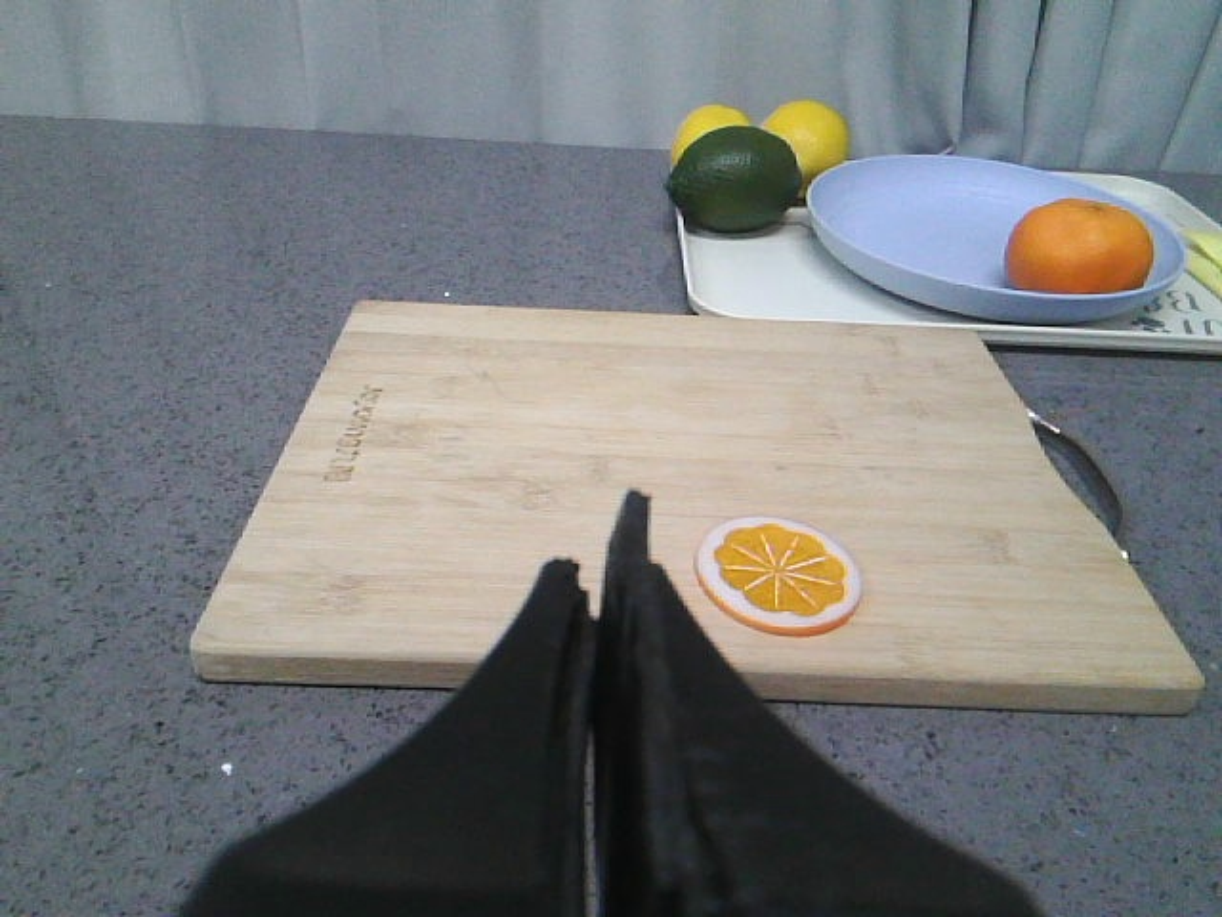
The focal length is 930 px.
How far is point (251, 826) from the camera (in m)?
0.27
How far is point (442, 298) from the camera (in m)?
0.53
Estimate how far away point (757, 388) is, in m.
0.44
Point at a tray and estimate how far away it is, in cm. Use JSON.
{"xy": [774, 276], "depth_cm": 57.6}
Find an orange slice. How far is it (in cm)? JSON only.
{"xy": [770, 572], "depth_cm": 33.2}
